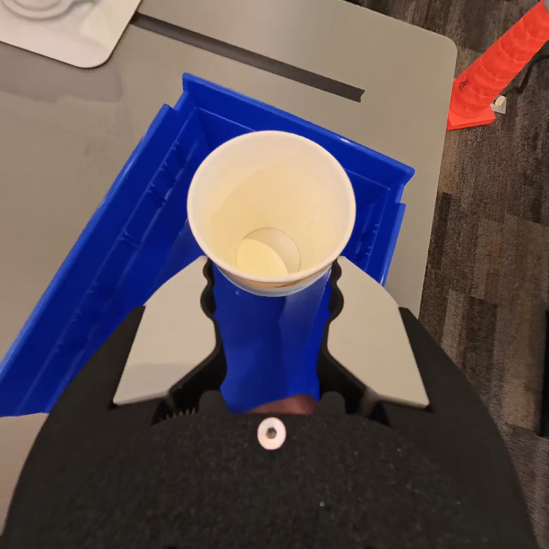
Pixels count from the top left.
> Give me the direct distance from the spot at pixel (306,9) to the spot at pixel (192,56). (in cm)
About 19.9cm.
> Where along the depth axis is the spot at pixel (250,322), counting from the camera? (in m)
About 0.257m.
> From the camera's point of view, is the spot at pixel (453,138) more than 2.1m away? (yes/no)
No.
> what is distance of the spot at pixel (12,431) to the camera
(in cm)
About 21.8cm.
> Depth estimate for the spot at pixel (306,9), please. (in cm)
About 35.5cm.
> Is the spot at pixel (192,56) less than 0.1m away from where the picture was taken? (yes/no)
No.
